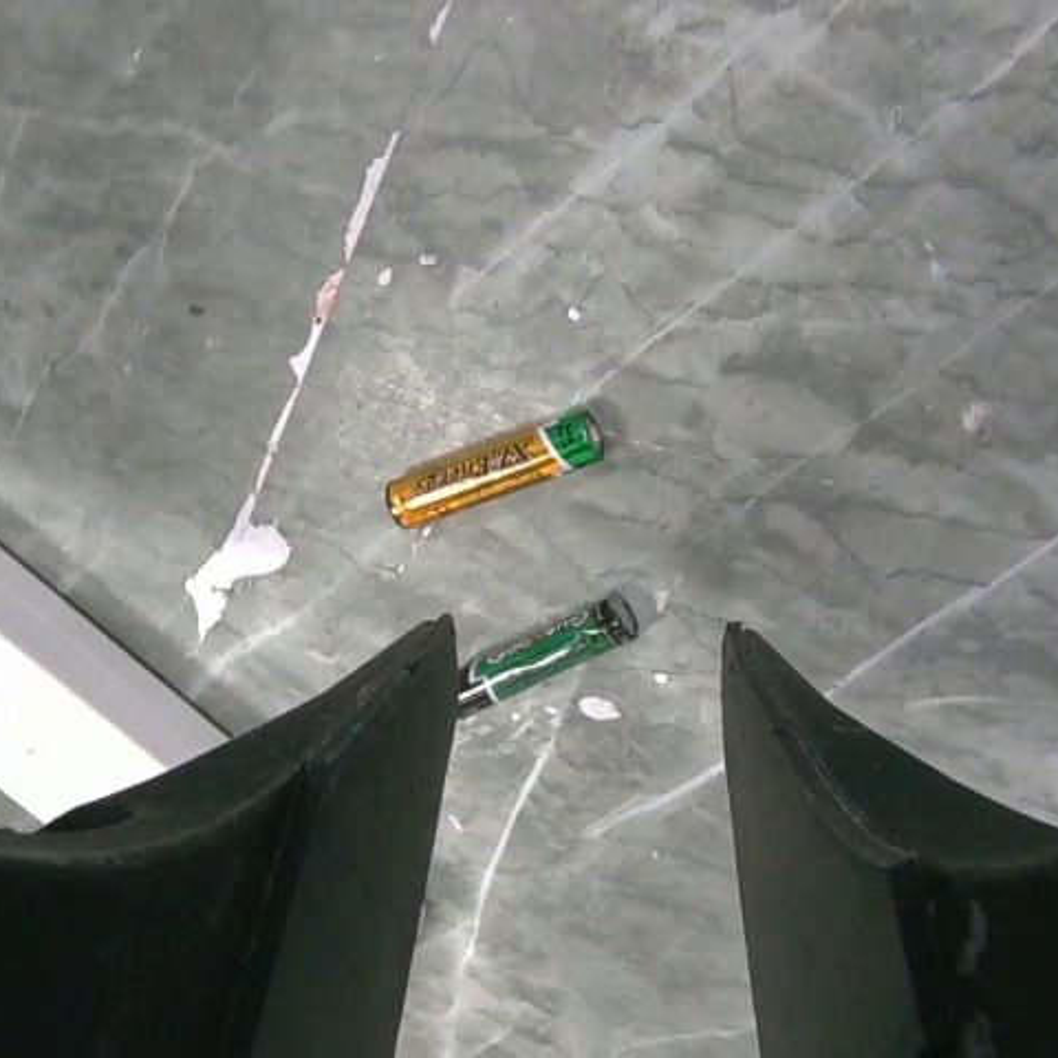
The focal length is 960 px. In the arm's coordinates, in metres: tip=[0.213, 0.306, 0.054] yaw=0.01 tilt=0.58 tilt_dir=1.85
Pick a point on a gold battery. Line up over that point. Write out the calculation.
Gold battery: at (536, 452)
Where the gripper would land: (630, 552)
Gap right in the picture ≈ -0.016 m
Gap up in the picture ≈ 0.022 m
Picture right, in the arm's axes = (cos(yaw), sin(yaw)) = (cos(0.01), sin(0.01)) = (1.000, 0.010)
Picture up, in the arm's axes = (-sin(yaw), cos(yaw)) = (-0.010, 1.000)
Move = gap right × picture right + gap up × picture up = -0.016 × (1.000, 0.010) + 0.022 × (-0.010, 1.000) = (-0.016, 0.022) m
Target = tip + move = (0.213, 0.306) + (-0.016, 0.022) = (0.197, 0.328) m
Length of the move = √((-0.016)² + 0.022²) = 0.027 m
Lined up already (within 0.02 m)? 0.027 ≥ 0.02, so no
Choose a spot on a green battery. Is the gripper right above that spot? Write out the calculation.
Green battery: at (594, 629)
Where the gripper would land: (630, 552)
Gap right in the picture ≈ -0.006 m
Gap up in the picture ≈ -0.014 m
Picture right, in the arm's axes = (cos(yaw), sin(yaw)) = (cos(0.01), sin(0.01)) = (1.000, 0.010)
Picture up, in the arm's axes = (-sin(yaw), cos(yaw)) = (-0.010, 1.000)
Move = gap right × picture right + gap up × picture up = -0.006 × (1.000, 0.010) + (-0.014) × (-0.010, 1.000) = (-0.006, -0.014) m
Target = tip + move = (0.213, 0.306) + (-0.006, -0.014) = (0.207, 0.292) m
Length of the move = √((-0.006)² + (-0.014)²) = 0.015 m
Lined up (within 0.02 m)? 0.015 < 0.02, so yes
